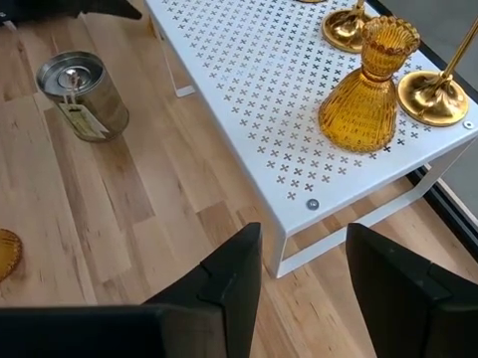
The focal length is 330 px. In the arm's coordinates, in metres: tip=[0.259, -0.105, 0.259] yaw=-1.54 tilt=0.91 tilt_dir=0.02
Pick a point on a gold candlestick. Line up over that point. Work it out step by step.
Gold candlestick: at (433, 97)
Where the gripper would land: (284, 334)
Error right in the image ≈ 0.130 m
Error up in the image ≈ 0.177 m
Image right, in the arm's axes = (cos(yaw), sin(yaw)) = (cos(-1.54), sin(-1.54)) = (0.031, -1.000)
Image up, in the arm's axes = (-sin(yaw), cos(yaw)) = (1.000, 0.031)
Move = error right * image right + error up * image up = 0.130 * (0.031, -1.000) + 0.177 * (1.000, 0.031) = (0.181, -0.125) m
New position = tip + move = (0.259, -0.105) + (0.181, -0.125) = (0.440, -0.230) m
Length of the move = sqrt(0.181^2 + (-0.125)^2) = 0.220 m
Lined up before the move (within 0.02 m)? 0.220 >= 0.02, so no
